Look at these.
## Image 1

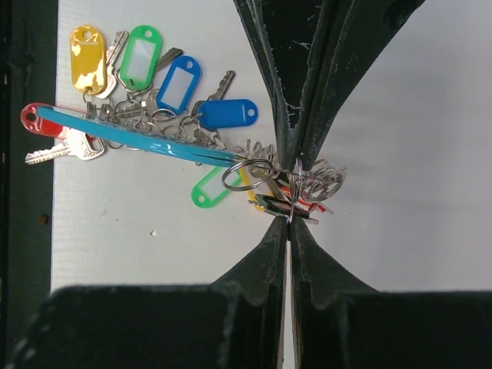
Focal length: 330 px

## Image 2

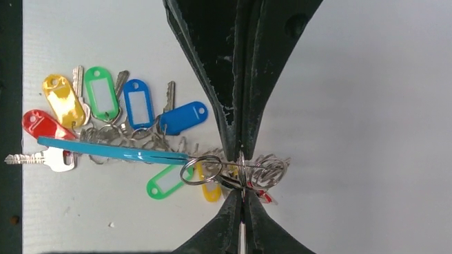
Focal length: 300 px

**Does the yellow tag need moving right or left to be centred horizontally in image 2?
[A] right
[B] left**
[A] right

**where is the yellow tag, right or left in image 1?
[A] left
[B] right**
[A] left

